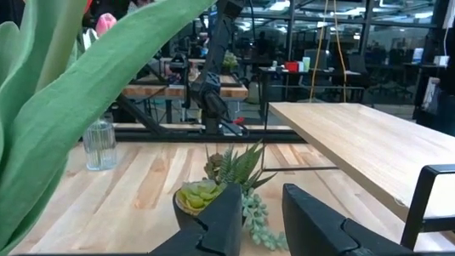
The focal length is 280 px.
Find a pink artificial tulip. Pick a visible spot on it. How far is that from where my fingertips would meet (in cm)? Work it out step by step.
Where the fingertips would meet: pixel (268, 198), depth: about 10.9 cm
Pink artificial tulip: pixel (105, 17), depth: about 59.0 cm
Ahead = object depth - fingertip depth = 59.0 - 10.9 = 48.1 cm
Right of the fingertips: about -30.3 cm
Down from the fingertips: about -30.7 cm
Total distance = sqrt(ahead^2 + right^2 + down^2) = sqrt(48.1^2 + (-30.3)^2 + (-30.7)^2) = 64.6 cm
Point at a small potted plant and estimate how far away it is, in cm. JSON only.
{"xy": [229, 168], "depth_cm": 36.4}
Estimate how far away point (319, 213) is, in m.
0.078
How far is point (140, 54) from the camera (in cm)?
7.0
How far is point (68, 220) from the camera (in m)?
0.402
